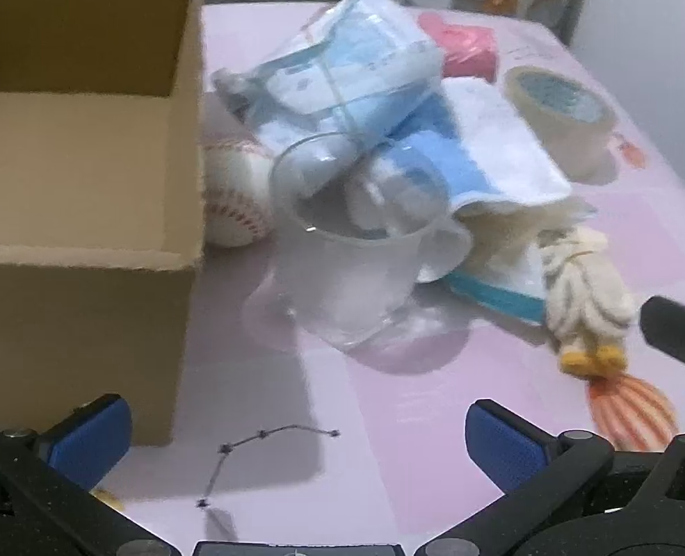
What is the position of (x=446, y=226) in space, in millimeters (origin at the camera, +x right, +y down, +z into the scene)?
(48, -24, 239)

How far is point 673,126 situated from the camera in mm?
860

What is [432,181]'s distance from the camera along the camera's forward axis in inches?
9.55

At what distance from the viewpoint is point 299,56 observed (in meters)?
0.277

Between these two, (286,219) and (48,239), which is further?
(48,239)

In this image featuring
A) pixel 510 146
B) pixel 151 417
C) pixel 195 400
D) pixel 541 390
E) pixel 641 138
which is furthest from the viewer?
pixel 641 138

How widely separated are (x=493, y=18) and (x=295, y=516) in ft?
2.164

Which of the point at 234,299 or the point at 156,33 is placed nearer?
the point at 234,299

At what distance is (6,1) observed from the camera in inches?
11.48

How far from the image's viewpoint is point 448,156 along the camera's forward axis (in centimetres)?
25.9

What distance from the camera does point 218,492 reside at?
20.0 cm

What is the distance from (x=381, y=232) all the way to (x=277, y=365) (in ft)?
0.278

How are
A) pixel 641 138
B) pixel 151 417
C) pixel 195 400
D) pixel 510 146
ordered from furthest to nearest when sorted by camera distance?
1. pixel 641 138
2. pixel 510 146
3. pixel 195 400
4. pixel 151 417

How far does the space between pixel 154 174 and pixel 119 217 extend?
0.155ft

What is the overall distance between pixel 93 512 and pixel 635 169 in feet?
1.596

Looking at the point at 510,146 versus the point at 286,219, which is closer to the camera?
the point at 286,219

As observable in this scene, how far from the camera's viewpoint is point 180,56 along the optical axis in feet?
1.150

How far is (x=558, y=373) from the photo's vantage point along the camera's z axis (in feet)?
0.876

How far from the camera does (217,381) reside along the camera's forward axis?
0.778ft

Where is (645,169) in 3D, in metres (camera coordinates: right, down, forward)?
(0.286, -0.100, 0.424)

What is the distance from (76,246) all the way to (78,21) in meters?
0.197

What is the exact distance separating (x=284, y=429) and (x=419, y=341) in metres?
0.086

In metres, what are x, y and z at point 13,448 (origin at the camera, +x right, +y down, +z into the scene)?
(-0.060, 0.032, 0.079)
